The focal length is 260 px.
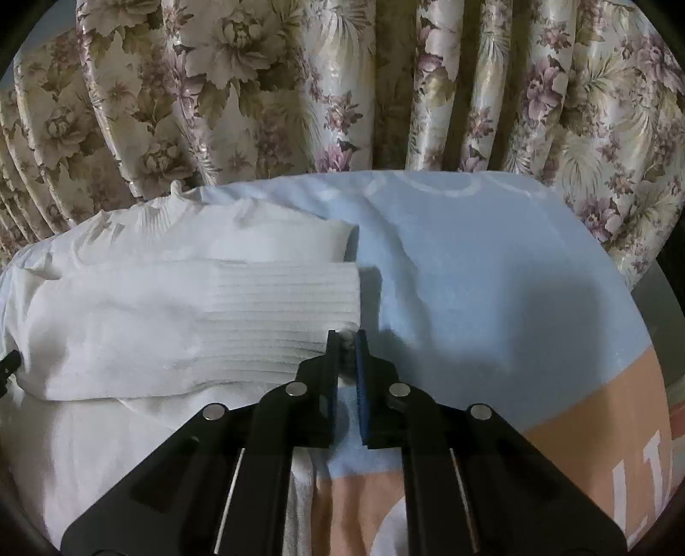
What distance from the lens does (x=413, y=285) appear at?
0.153 metres

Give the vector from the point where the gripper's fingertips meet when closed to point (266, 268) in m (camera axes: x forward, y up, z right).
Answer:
(0.011, 0.039, -0.043)

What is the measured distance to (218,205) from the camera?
8.23 inches

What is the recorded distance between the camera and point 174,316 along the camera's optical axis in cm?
12.5

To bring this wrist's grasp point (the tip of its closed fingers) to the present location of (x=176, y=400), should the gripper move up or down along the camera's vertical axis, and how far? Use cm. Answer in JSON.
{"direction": "down", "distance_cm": 2.8}

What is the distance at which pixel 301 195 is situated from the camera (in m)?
0.215

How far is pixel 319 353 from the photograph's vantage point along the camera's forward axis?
11.5cm

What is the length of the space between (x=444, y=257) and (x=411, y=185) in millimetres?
87

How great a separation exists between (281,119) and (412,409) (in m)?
0.468

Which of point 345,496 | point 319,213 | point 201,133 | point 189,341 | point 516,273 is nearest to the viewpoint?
point 345,496

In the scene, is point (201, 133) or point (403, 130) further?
point (403, 130)

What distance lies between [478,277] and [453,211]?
6.7cm

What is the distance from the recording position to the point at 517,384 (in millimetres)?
112

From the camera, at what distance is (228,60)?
254 mm

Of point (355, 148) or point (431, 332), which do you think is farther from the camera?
point (355, 148)

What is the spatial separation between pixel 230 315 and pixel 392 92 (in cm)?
41.5

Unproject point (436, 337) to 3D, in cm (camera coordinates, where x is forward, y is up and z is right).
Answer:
(13.3, -3.5, 5.1)

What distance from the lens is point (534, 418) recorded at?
98mm

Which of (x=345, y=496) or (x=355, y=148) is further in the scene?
(x=355, y=148)

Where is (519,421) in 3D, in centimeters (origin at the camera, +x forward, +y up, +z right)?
(9.9, -7.7, 9.3)

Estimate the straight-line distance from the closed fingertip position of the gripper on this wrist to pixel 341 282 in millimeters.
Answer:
35

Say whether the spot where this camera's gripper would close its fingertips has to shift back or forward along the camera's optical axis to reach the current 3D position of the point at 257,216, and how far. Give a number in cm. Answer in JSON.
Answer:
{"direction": "forward", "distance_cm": 5.1}

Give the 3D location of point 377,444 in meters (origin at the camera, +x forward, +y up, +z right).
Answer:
(0.064, -0.049, 0.010)

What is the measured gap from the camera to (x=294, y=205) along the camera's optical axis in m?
0.207

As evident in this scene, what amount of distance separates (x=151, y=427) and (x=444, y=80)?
0.454 meters

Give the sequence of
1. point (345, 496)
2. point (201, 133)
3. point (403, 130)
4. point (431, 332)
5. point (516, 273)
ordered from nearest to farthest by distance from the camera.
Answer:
point (345, 496), point (431, 332), point (516, 273), point (201, 133), point (403, 130)

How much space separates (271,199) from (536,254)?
227mm
